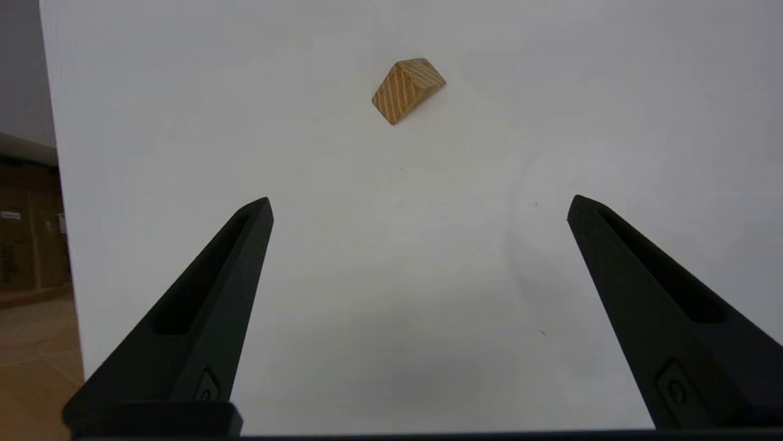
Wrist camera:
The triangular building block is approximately 2.9cm in width.
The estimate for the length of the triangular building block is 4.7cm.
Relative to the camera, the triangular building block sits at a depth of 24.9cm.
